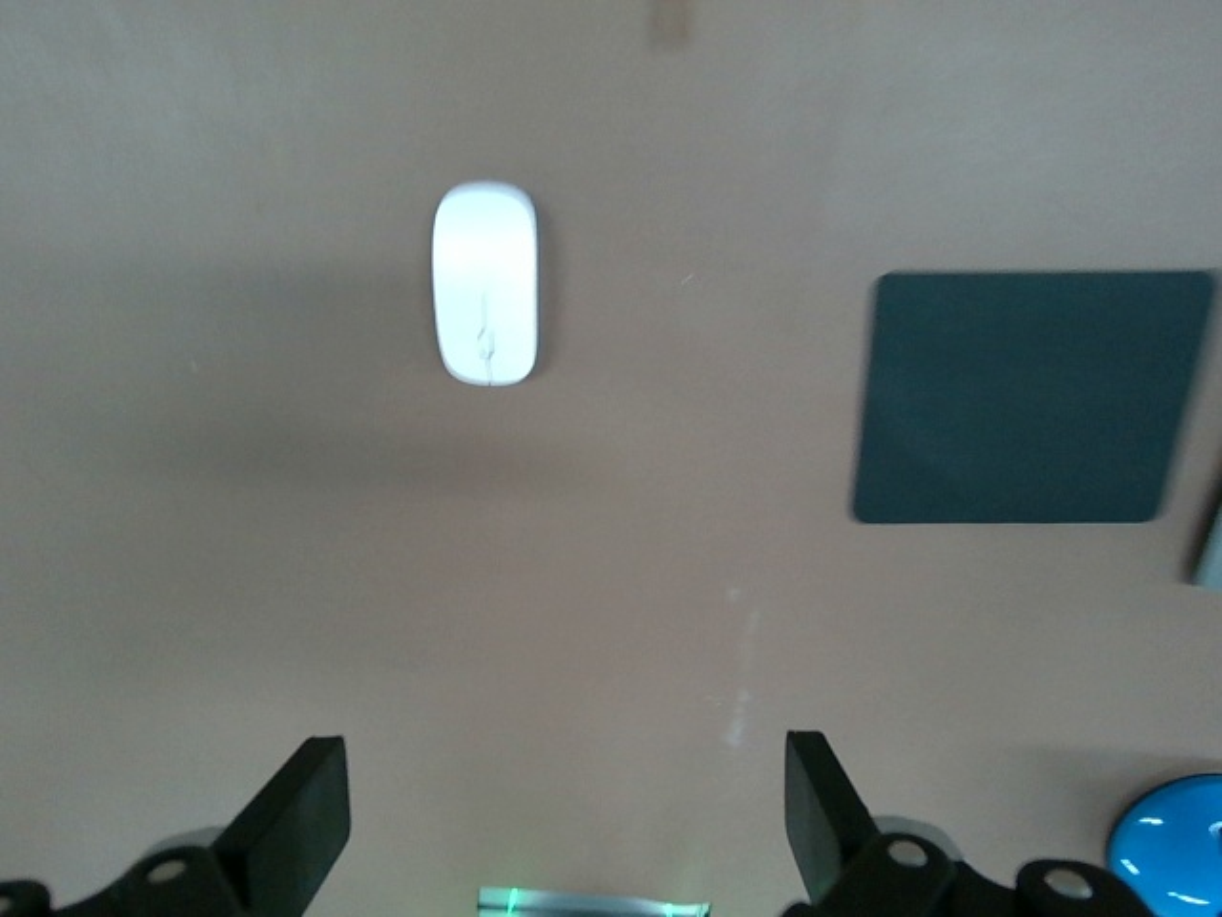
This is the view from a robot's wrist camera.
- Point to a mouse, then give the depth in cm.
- [485, 281], 42.7cm
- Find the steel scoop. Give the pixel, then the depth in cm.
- I don't see the steel scoop anywhere in the frame.
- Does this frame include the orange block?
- no
